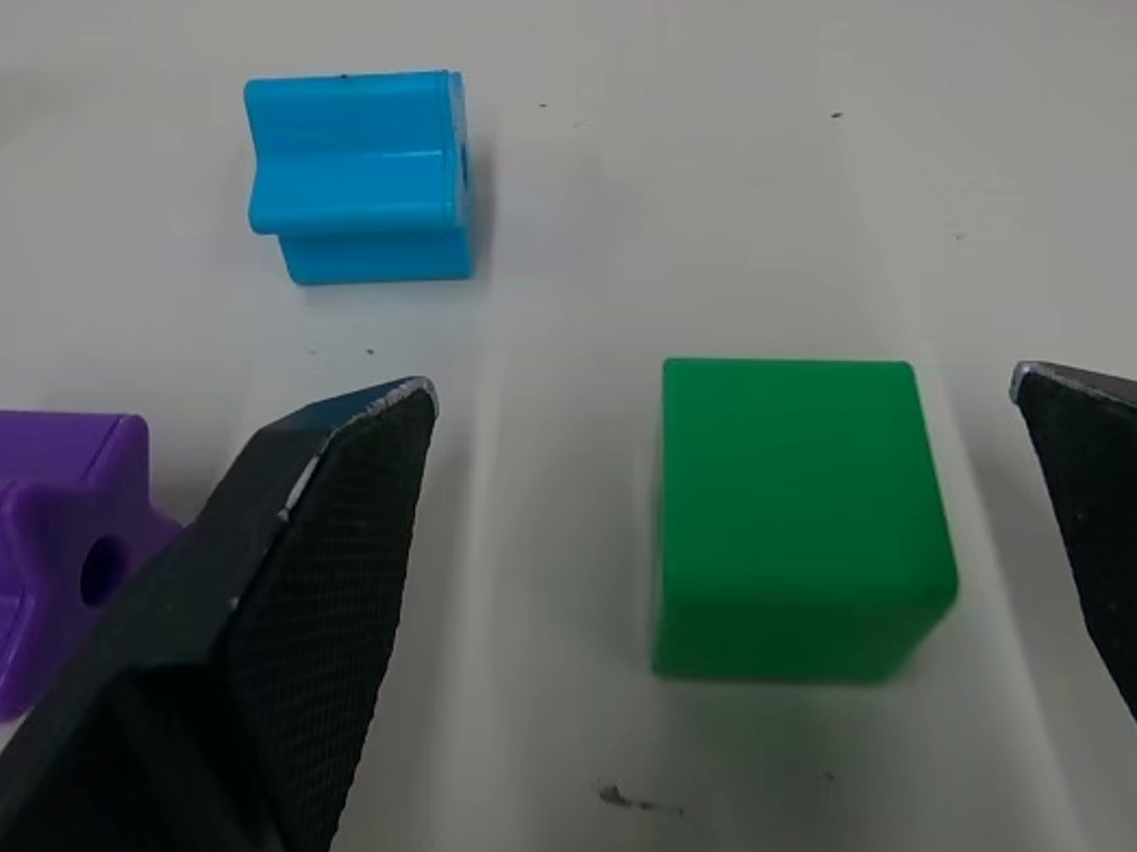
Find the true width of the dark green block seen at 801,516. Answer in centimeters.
2.9 cm.
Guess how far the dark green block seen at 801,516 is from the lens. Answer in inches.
3.3 in.
